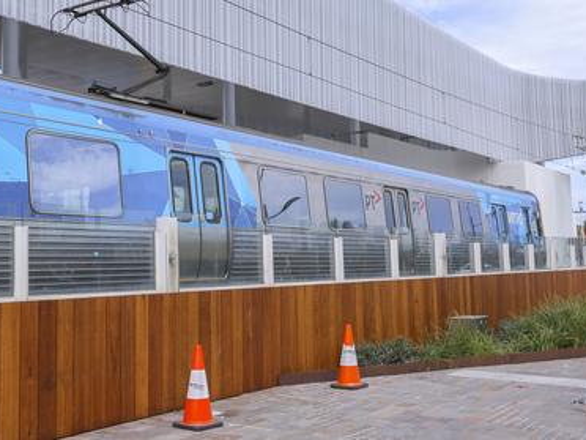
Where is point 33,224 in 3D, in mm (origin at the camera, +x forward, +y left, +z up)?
(6934, 2392, -44)

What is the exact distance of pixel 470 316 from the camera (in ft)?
44.2

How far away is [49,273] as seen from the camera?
704 cm

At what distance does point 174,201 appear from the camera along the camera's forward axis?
975 centimetres

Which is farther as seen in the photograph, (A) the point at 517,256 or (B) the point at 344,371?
(A) the point at 517,256

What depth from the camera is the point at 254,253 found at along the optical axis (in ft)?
31.7

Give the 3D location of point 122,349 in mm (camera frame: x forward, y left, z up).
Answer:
(7641, 1731, -1308)

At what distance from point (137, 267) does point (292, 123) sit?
23622 millimetres

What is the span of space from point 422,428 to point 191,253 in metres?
3.73

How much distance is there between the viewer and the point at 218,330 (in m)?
8.84

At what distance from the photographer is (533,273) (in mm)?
16513

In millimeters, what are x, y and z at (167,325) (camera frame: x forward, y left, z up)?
(8179, 1355, -1141)

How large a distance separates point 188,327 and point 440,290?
607cm

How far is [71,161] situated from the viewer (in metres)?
8.48

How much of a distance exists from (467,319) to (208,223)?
4836 mm

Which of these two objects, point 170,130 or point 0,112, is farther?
point 170,130

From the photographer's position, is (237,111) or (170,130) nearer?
(170,130)

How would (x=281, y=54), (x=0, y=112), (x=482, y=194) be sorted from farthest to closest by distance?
(x=281, y=54) > (x=482, y=194) > (x=0, y=112)

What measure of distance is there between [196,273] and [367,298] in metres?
3.17

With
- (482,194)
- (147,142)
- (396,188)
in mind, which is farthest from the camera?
(482,194)

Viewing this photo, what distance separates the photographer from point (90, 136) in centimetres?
878

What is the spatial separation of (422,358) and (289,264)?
2.67 meters

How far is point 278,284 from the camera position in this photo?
985 centimetres
